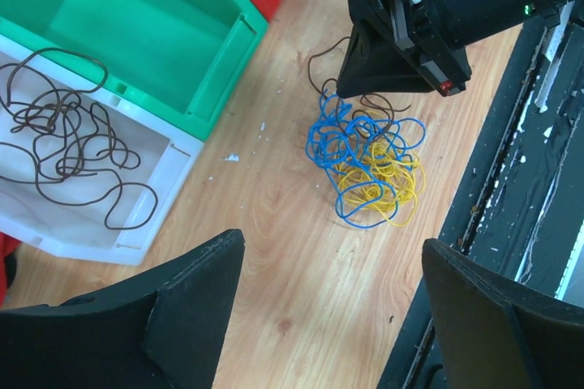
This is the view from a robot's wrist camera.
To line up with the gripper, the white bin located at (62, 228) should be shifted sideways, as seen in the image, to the right.
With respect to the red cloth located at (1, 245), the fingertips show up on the right side of the frame.
